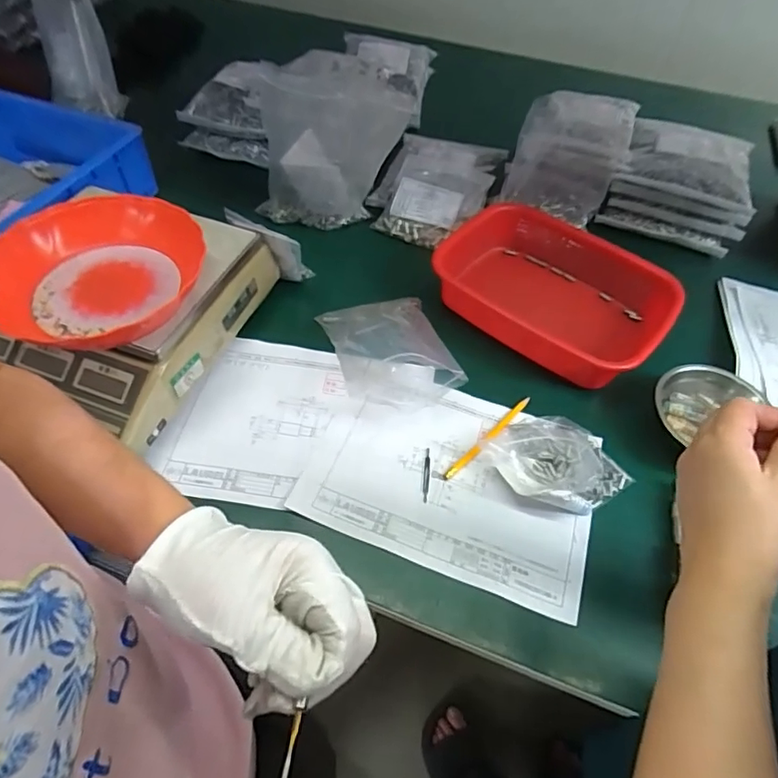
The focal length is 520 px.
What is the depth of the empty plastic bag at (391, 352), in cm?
63.7
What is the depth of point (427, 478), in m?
0.561
